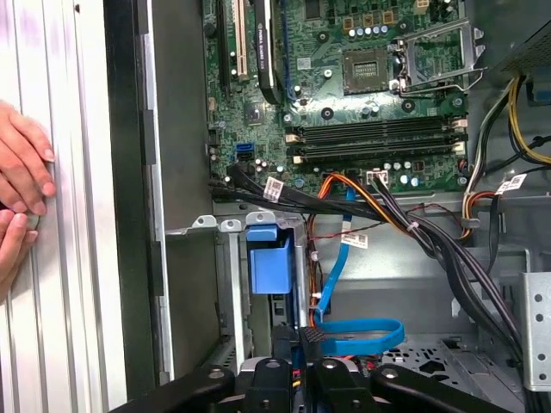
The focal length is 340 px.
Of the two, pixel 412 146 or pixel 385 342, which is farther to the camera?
pixel 412 146

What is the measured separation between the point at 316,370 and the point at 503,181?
0.293 meters

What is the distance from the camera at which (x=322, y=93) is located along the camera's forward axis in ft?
1.092

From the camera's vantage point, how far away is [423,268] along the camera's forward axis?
337 mm

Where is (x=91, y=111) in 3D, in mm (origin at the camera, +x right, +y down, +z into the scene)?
(-213, -117, 394)

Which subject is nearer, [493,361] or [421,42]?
[493,361]

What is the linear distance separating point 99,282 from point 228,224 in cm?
27.1

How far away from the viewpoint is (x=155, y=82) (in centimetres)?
19.8

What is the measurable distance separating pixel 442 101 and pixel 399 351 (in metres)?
0.239

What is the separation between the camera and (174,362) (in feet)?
0.660

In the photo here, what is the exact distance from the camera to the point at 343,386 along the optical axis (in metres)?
0.102

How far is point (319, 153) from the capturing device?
0.319 meters

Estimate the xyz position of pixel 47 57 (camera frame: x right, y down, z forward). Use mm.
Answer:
(-271, -185, 403)

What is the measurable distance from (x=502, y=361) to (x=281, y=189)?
229 mm

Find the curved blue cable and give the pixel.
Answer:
(361, 327)

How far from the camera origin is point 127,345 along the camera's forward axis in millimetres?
195

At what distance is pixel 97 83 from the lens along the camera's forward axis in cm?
39.3

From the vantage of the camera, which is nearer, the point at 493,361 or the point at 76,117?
the point at 493,361
